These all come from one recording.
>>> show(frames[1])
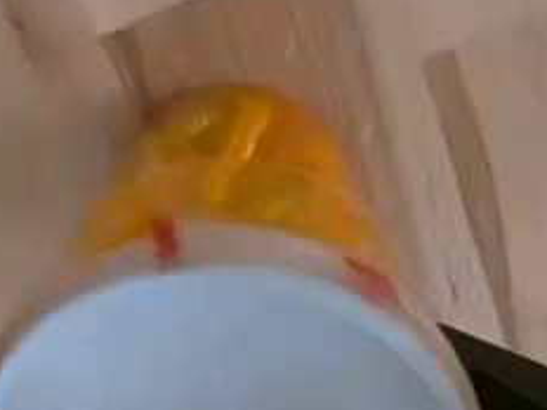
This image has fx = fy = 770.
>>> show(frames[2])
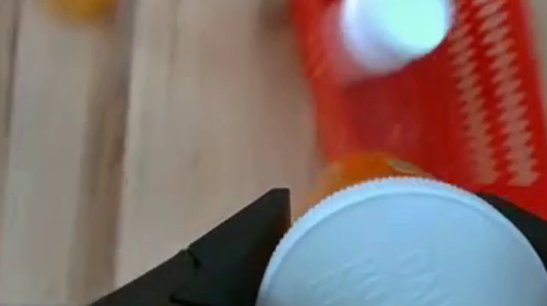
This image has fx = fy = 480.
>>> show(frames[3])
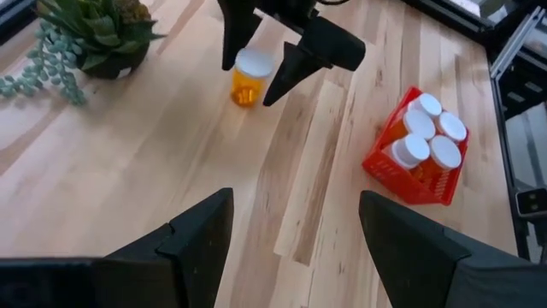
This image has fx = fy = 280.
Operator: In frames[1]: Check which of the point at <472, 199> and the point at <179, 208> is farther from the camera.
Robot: the point at <472, 199>
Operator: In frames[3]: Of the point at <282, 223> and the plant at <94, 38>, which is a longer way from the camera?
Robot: the point at <282, 223>
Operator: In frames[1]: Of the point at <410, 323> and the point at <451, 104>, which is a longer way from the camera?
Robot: the point at <451, 104>
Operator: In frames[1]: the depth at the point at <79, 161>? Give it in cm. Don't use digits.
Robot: thirteen centimetres
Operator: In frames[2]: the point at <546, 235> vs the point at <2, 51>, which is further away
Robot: the point at <2, 51>
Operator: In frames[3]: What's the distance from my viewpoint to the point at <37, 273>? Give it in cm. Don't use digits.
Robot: three centimetres
